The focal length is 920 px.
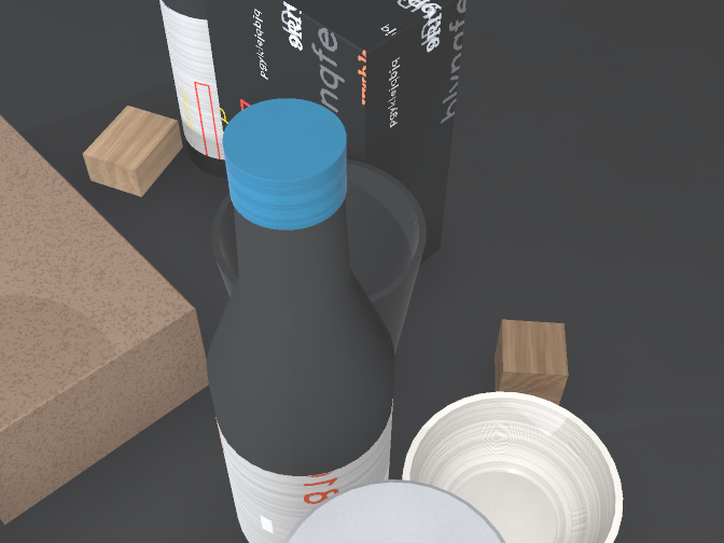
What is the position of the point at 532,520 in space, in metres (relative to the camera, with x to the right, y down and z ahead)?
(0.075, 0.110, 0.402)

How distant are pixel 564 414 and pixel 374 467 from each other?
0.120 meters

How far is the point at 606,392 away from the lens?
45.0cm

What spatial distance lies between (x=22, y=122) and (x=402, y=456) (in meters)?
0.325

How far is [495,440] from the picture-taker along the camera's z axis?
1.368 feet

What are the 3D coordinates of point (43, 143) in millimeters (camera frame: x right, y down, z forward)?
(-192, -77, 565)

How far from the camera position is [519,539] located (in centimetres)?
39.7

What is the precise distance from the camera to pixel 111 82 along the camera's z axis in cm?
60.3

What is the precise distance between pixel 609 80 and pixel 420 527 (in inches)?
16.77

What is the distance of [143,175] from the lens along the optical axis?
53.1cm

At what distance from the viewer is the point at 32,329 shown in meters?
0.399

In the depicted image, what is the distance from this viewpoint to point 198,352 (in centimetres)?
43.0

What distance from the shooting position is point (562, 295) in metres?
0.490

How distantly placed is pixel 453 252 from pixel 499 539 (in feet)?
0.851

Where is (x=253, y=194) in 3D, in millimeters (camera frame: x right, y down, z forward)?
(-26, -18, 221)

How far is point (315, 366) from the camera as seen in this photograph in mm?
264
